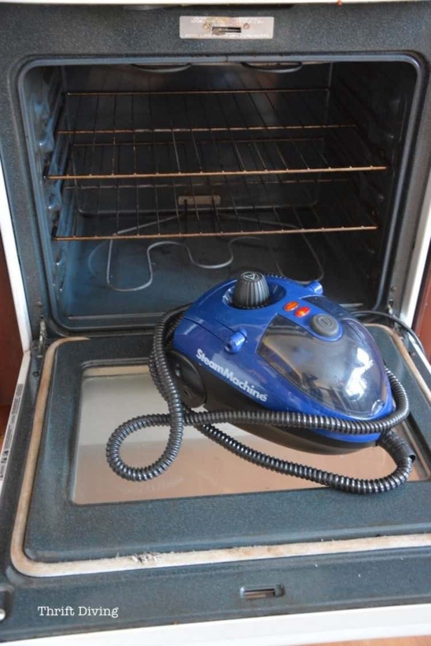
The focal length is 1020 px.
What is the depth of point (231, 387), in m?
1.392
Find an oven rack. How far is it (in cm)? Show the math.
Position in the image: (206, 135)
Edges: (56, 135), (365, 138)
Apparent size = √((365 - 56)² + (138 - 135)²) = 309 px
True size ≈ 56.5 cm
Depth = focal length × true size / apparent size = 1020 × 56.5 / 309 = 186.5 cm
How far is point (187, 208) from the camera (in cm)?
195.6
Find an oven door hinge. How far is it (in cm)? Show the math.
Position in the image: (41, 339)
Edges: (40, 358), (42, 316)
Apparent size = √((42 - 40)² + (358 - 316)²) = 42 px
True size ≈ 6.4 cm
Depth = focal length × true size / apparent size = 1020 × 6.4 / 42 = 155.4 cm
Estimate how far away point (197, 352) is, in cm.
141.3
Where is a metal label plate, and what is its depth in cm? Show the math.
Position in the image: (226, 27)
Edges: (180, 26), (273, 27)
Apparent size = √((273 - 180)² + (27 - 26)²) = 93 px
True size ≈ 12.4 cm
Depth = focal length × true size / apparent size = 1020 × 12.4 / 93 = 136.0 cm
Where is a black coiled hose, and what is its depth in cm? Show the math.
Position in the image: (256, 416)
Edges: (121, 425), (414, 455)
Apparent size = √((414 - 121)² + (455 - 425)²) = 295 px
True size ≈ 39.3 cm
Depth = focal length × true size / apparent size = 1020 × 39.3 / 295 = 135.9 cm
